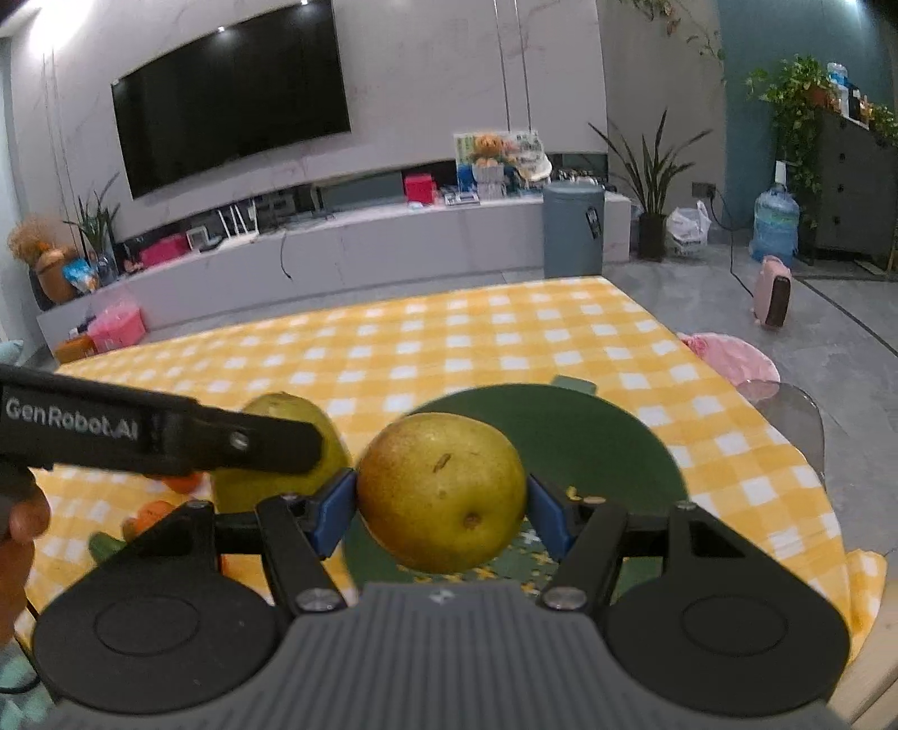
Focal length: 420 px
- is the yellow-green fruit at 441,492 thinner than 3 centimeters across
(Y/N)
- N
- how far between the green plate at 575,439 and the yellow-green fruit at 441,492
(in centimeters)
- 20.1 centimeters
